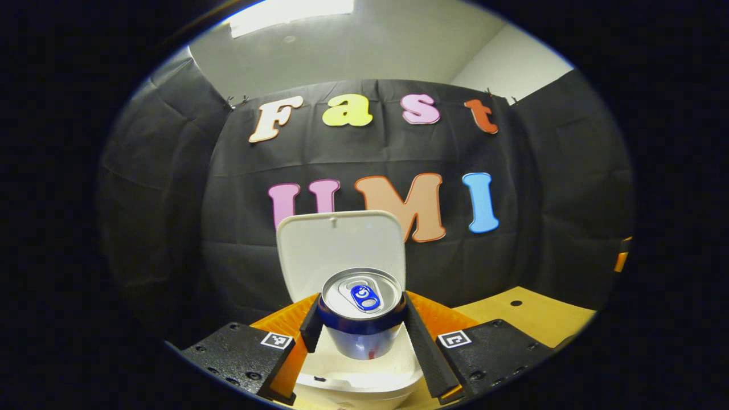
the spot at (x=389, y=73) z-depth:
154 centimeters.
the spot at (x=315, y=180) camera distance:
65 centimeters.
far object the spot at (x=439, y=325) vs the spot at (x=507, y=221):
The spot at (x=507, y=221).
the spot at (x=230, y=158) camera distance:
66 centimeters.
